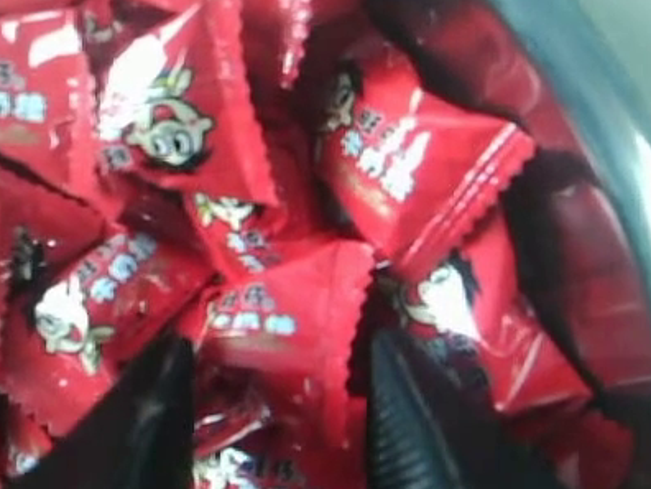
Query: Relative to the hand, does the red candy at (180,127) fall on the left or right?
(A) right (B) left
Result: B
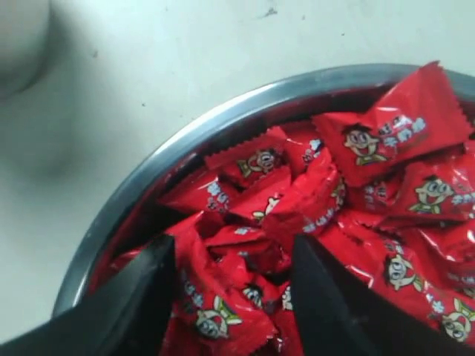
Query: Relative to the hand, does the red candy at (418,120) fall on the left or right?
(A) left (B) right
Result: B
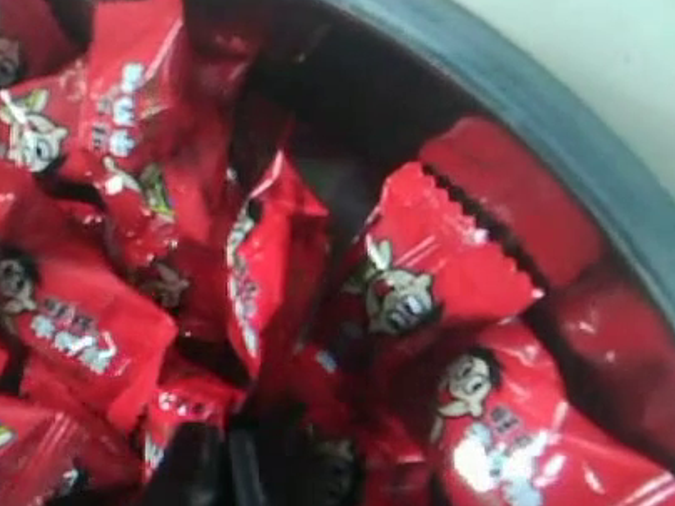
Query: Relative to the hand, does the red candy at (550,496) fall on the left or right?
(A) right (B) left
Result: A
